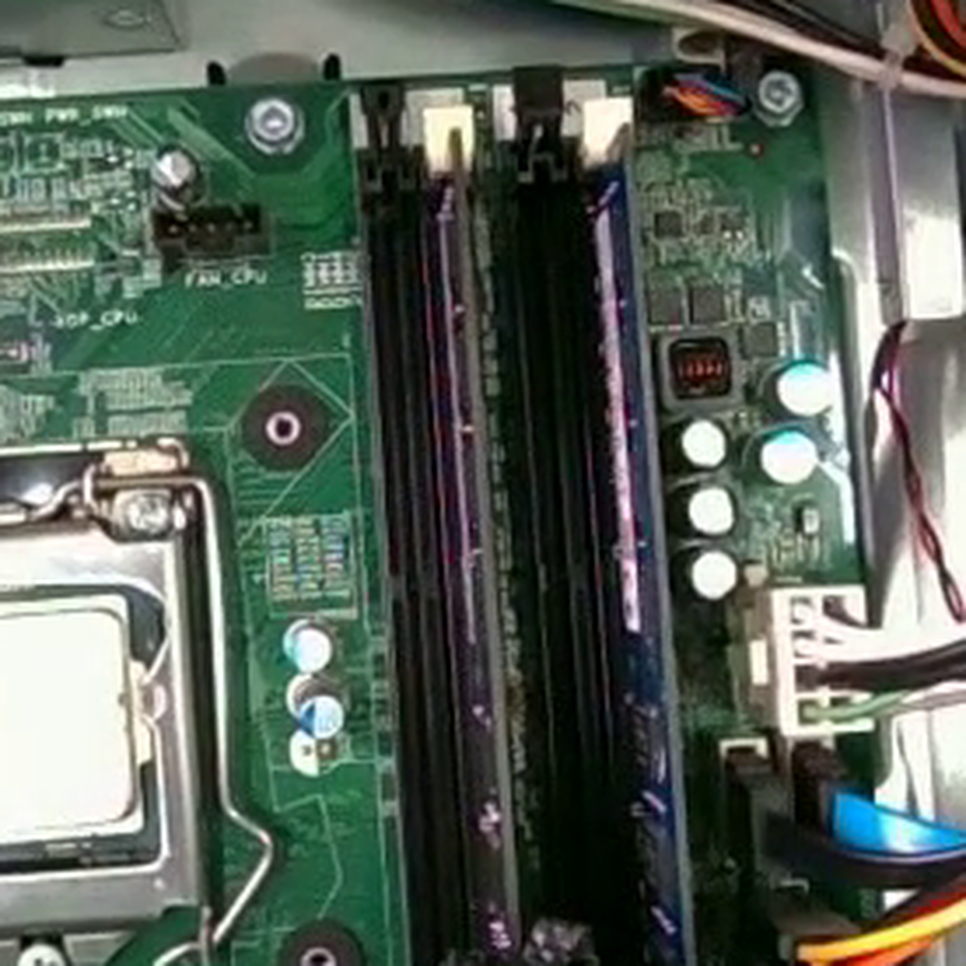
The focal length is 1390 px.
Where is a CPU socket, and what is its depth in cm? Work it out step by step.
Pixel: (43, 687)
Endpoints: (30, 453), (76, 962)
Size in the image = √((76 − 30)² + (962 − 453)²) = 511 px
Physical size ≈ 7.1 cm
Depth = focal length × physical size ÷ size in the image = 1390 × 7.1 ÷ 511 = 19.3 cm
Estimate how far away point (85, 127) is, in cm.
19.9
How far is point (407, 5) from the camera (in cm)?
20.9
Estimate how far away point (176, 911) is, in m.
0.193
